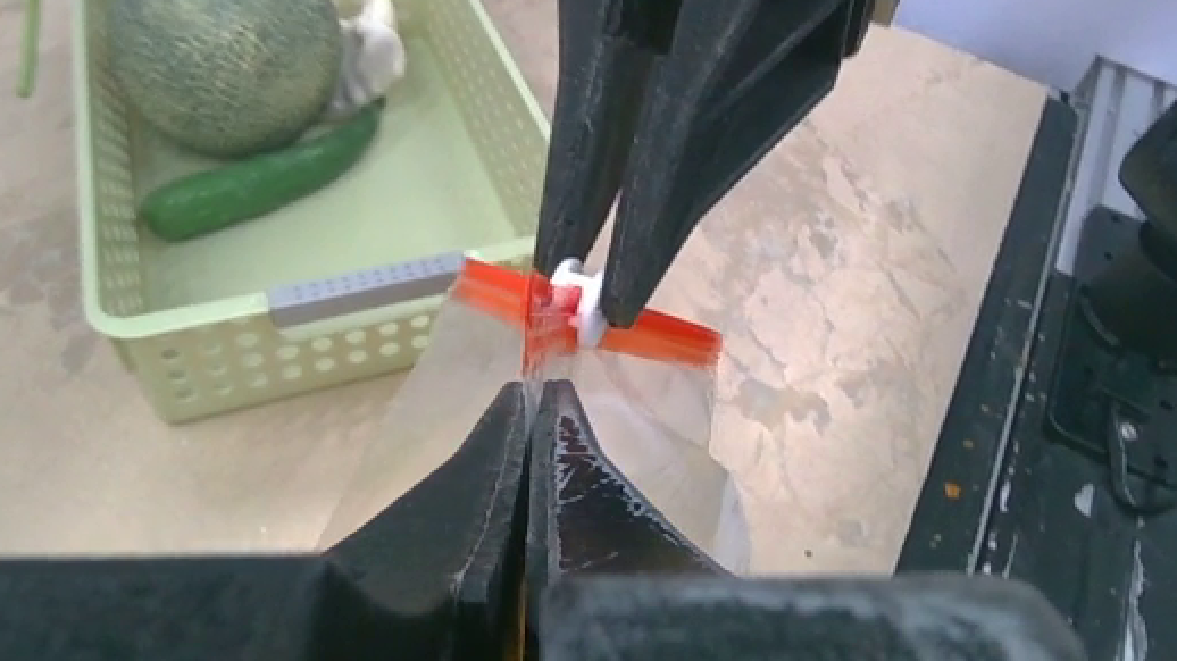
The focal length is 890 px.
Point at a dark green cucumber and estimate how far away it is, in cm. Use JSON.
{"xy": [214, 198], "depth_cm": 45.5}
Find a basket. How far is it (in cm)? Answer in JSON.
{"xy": [310, 298], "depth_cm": 34.3}
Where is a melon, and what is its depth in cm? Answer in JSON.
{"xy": [223, 28], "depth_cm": 42.4}
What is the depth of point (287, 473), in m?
0.383
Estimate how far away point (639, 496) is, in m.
0.098
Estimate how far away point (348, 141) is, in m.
0.503
